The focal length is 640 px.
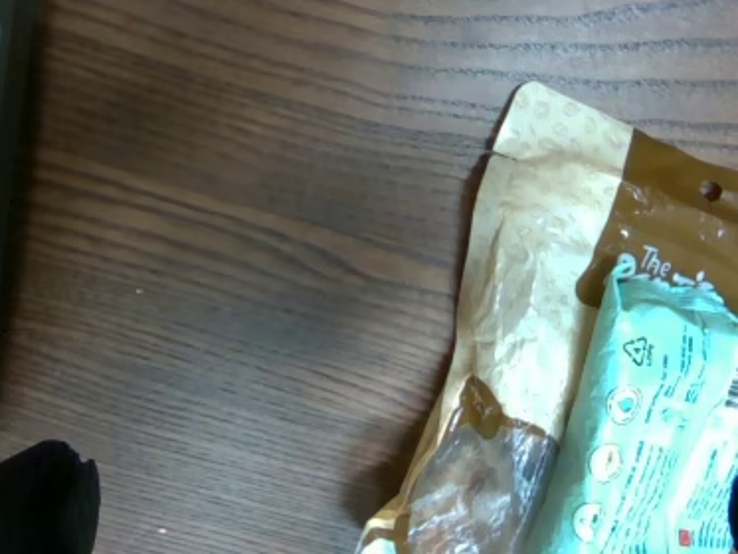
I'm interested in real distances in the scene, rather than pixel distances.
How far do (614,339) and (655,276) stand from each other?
0.034m

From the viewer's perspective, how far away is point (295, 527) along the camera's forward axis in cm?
27.2

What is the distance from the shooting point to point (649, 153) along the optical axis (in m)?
0.218

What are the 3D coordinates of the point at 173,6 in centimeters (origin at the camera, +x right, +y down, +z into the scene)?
(-6.5, -8.9, 21.1)

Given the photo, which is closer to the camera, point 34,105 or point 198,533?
point 34,105

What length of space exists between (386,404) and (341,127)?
108mm

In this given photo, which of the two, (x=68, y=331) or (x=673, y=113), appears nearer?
(x=673, y=113)

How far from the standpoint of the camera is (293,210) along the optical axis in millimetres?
231

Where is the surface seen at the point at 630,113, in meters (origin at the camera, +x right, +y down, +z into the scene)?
(0.091, -0.057, 0.219)

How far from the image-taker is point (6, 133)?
8.11 inches

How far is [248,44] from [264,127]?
0.091 feet

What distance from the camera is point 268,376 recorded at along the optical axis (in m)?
0.251

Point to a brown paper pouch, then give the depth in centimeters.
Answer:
(549,232), 21.0 centimeters

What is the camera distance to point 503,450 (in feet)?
0.708

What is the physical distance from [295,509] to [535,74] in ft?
0.638

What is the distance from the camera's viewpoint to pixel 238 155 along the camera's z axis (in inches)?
8.87

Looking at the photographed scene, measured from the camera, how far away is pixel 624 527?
205mm
